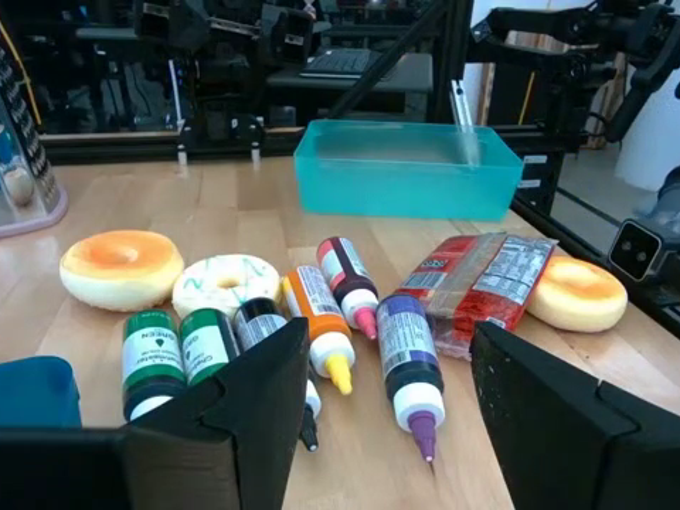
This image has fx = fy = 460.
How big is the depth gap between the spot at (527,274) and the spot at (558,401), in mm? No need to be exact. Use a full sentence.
The additional distance from the camera to the spot at (527,274), beyond the spot at (558,401), is 309 mm.
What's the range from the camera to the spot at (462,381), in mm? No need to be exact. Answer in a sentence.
The distance between the camera and the spot at (462,381) comes out to 311 mm.
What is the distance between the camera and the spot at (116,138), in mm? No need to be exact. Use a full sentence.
The spot at (116,138) appears at a camera distance of 719 mm.
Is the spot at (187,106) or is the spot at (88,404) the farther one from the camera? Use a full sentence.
Looking at the spot at (187,106) and the spot at (88,404), the one further back is the spot at (187,106).
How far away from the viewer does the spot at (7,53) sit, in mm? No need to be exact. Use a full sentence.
The spot at (7,53) appears at a camera distance of 463 mm.
